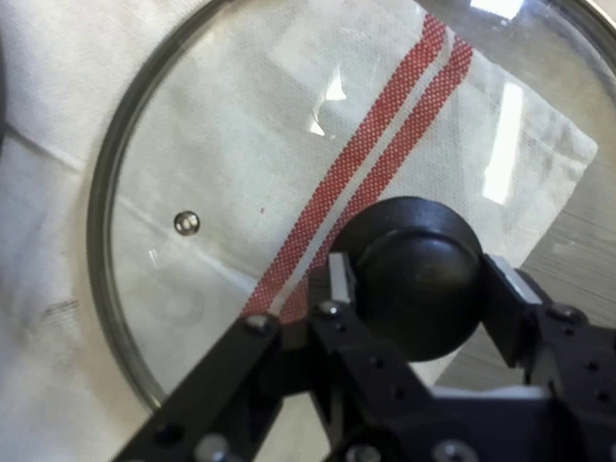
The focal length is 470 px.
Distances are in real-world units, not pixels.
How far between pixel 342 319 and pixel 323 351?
12 millimetres

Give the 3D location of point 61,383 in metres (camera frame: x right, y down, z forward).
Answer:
(-0.115, 0.072, 0.226)

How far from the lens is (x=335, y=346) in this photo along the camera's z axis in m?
0.107

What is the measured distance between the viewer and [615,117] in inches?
7.58

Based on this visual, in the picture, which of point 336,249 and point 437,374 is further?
point 437,374

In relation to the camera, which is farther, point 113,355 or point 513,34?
point 113,355

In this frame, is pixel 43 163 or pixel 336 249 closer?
pixel 336 249

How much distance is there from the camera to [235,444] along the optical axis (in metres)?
0.093

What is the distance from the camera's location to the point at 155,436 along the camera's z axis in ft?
0.274

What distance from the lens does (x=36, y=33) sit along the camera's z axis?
0.191 m

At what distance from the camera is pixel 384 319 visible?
0.154 m

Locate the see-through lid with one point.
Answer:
(222,161)

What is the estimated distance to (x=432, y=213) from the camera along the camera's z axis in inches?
6.45

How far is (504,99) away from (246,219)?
118 mm

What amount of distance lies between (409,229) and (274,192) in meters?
0.067

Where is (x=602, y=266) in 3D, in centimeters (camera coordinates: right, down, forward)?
(13.2, 1.6, 20.6)

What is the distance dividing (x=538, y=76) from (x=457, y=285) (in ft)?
0.333

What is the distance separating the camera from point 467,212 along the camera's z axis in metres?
0.201
